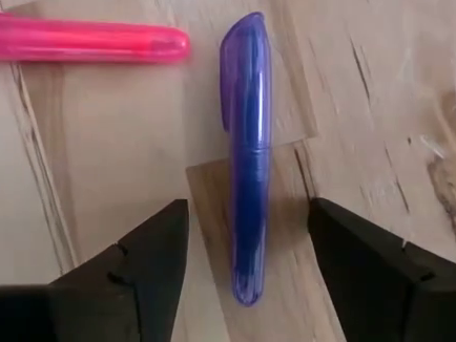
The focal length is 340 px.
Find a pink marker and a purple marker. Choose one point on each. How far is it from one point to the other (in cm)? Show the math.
Pink marker: pixel (37, 36), depth ≈ 9.5 cm
Purple marker: pixel (246, 153), depth ≈ 9.1 cm
Offset in the image plane ≈ 6.7 cm
Depth offset = 9.5 - 9.1 = 0.4 cm
Distance = √(offset in the image plane² + depth offset²) = √(6.7² + 0.4²) = 6.7 cm
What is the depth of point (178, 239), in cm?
8.7
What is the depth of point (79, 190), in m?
0.108
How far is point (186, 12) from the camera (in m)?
0.100
